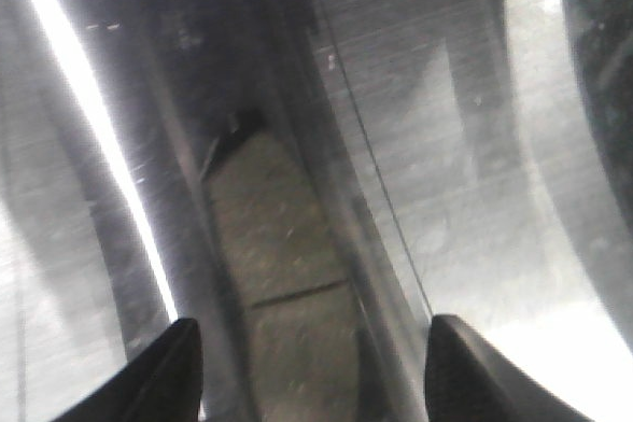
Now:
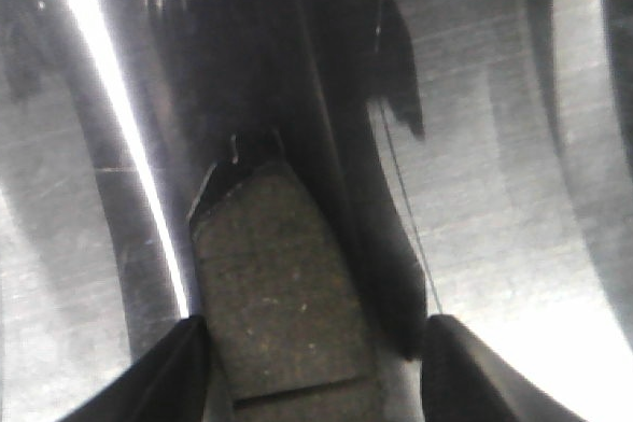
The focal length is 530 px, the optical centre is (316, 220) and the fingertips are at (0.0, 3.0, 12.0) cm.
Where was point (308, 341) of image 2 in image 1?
[295, 257]
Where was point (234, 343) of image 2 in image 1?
[239, 263]
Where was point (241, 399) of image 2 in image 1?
[248, 306]
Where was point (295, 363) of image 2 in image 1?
[286, 275]
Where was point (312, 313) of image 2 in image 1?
[296, 236]
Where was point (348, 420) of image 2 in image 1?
[328, 317]
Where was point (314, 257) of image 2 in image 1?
[295, 194]
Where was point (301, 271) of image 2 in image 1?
[286, 205]
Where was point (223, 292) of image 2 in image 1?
[229, 224]
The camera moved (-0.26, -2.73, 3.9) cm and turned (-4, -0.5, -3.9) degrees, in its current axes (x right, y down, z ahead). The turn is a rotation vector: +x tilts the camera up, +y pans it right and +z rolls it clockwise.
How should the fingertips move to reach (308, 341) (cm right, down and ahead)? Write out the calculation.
In image 1: (295, 257)
Lens distortion: small
With the camera's turn undone = (295, 257) rotated by (4, 0.5, 3.9) degrees = (298, 219)
Disparity in y = 219 - 341 = -122 px
Pixels from centre = 219 - 220 = -1 px
Depth = (focal length * move down - pixels from centre * move ahead) / disparity = (530 * (-2.73) - (-1) * 3.9) / (-122) = (-1446.9 - (-3.9)) / (-122) = -1443 / (-122) = 11.8 cm
Right of the camera = (x - centre x) * depth / focal length = (308 - 316) * 11.8 / 530 = -0.2 cm
Down from the camera = (y - centre y) * depth / focal length = (341 - 220) * 11.8 / 530 = 2.7 cm
Offset = (right, down, depth) - fingertips = (-0.2, 2.7, 11.8) - (0.0, 3.0, 12.0) = (-0.2, -0.3, -0.2) cm
Between the fingers? yes
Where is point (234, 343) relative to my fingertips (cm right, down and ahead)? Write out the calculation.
In image 1: (239, 263)
Lens distortion: small
With the camera's turn undone = (239, 263) rotated by (4, 0.5, 3.9) degrees = (242, 221)
Disparity in y = 221 - 343 = -122 px
Pixels from centre = 221 - 220 = 1 px
Depth = (focal length * move down - pixels from centre * move ahead) / disparity = (530 * (-2.73) - 1 * 3.9) / (-122) = (-1446.9 - 3.9) / (-122) = -1450.8 / (-122) = 11.9 cm
Right of the camera = (x - centre x) * depth / focal length = (234 - 316) * 11.9 / 530 = -1.8 cm
Down from the camera = (y - centre y) * depth / focal length = (343 - 220) * 11.9 / 530 = 2.8 cm
Offset = (right, down, depth) - fingertips = (-1.8, 2.8, 11.9) - (0.0, 3.0, 12.0) = (-1.8, -0.2, -0.1) cm
Between the fingers? yes
